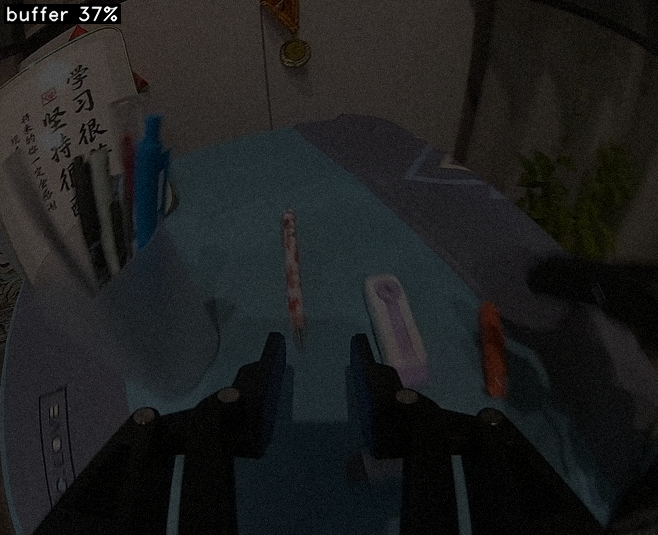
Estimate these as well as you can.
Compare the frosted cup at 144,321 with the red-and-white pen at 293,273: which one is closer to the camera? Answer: the frosted cup
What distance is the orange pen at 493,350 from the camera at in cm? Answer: roughly 15.0 centimeters
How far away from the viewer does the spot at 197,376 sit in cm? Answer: roughly 14.5 centimeters
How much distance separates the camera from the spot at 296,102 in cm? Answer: roughly 52.3 centimeters
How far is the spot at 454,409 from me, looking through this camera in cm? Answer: roughly 13.6 centimeters
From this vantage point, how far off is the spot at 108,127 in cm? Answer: roughly 18.9 centimeters
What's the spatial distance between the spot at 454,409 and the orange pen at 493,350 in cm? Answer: roughly 4.4 centimeters
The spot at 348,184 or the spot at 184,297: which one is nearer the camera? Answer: the spot at 184,297
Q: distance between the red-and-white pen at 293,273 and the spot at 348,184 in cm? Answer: roughly 13.5 centimeters
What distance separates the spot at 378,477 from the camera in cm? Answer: roughly 10.8 centimeters
